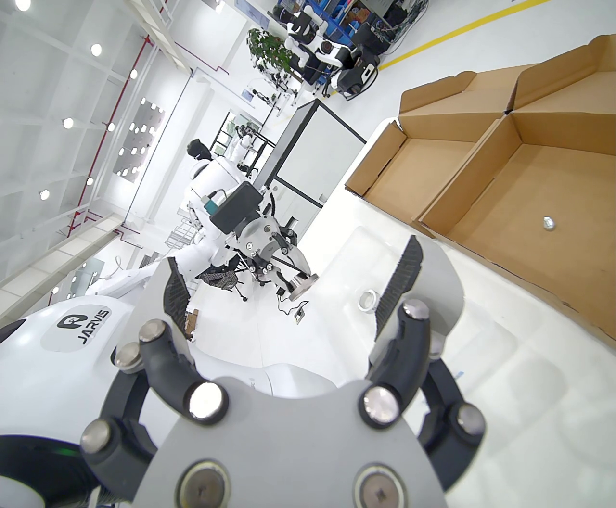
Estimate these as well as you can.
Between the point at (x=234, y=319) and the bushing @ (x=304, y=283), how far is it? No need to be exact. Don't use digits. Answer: Three hundred thirty centimetres
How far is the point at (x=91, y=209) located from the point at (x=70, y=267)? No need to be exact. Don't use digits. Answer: One hundred fifty-seven centimetres
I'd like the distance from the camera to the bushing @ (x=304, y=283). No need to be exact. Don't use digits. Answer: Thirty-two centimetres
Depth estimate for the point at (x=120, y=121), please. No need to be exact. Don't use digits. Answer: Four hundred twenty-nine centimetres
